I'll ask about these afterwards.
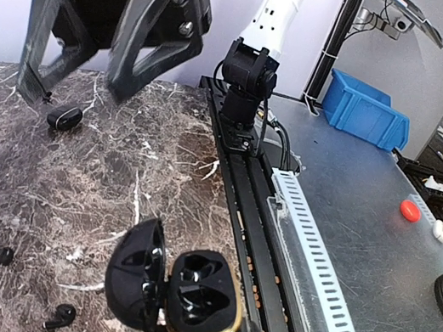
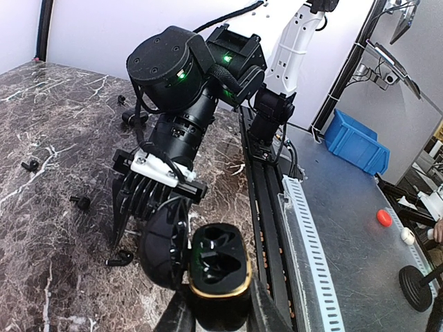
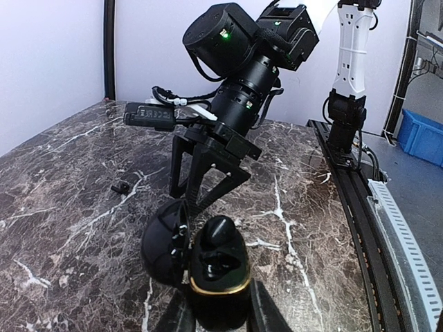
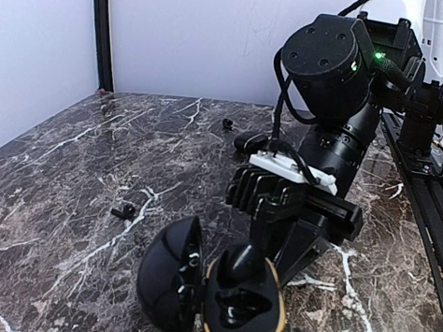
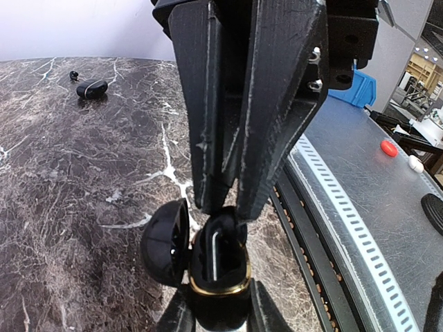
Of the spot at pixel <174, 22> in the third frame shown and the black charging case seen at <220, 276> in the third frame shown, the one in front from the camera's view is the black charging case seen at <220, 276> in the third frame shown.
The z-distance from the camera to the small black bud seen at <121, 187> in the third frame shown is 34 cm.
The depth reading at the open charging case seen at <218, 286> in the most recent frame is 7 cm.
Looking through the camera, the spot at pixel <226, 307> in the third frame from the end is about 7 cm away.
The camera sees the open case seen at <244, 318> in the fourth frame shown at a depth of 7 cm.
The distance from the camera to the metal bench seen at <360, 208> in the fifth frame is 28 cm.
